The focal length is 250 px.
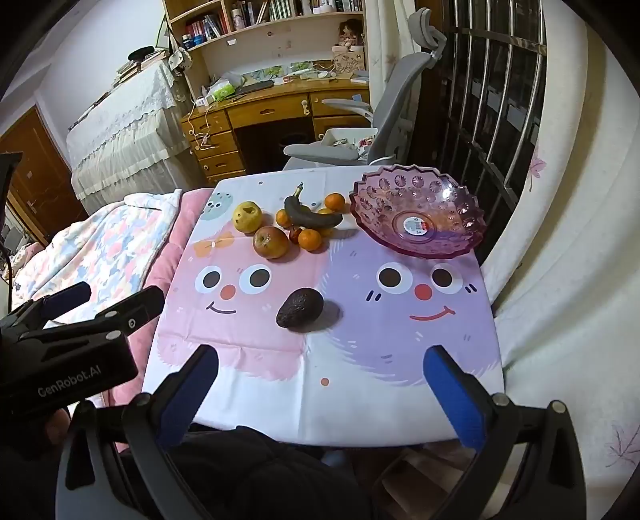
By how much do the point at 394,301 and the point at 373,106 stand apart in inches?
40.14

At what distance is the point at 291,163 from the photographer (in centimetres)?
104.8

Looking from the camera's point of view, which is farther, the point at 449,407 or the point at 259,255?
the point at 259,255

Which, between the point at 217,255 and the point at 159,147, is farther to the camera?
the point at 159,147

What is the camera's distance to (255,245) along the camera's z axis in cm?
45.9

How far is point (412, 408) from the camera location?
303mm

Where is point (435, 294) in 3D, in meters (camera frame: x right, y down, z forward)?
(0.201, 0.033, 0.398)

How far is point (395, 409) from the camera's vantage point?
30.8 cm

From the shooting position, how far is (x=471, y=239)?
381 millimetres

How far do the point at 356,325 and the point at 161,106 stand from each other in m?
1.728

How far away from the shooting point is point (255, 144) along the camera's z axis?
1.502 metres

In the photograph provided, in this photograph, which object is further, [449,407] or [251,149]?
[251,149]

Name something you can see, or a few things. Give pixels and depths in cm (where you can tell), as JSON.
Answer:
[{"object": "dark avocado", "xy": [299, 308], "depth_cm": 36.5}, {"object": "purple glass bowl", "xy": [459, 223]}, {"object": "red apple", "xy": [271, 242], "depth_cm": 44.6}, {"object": "blackened banana", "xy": [312, 216], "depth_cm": 45.8}, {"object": "yellow pear-like fruit", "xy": [247, 216], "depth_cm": 49.5}]

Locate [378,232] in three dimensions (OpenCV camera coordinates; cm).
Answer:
(10.8, -8.2, 44.8)

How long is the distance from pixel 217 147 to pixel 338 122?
77.8 cm

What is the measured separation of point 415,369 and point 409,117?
99.8 cm

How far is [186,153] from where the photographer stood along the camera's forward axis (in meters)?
1.371

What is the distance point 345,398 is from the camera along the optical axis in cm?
32.7
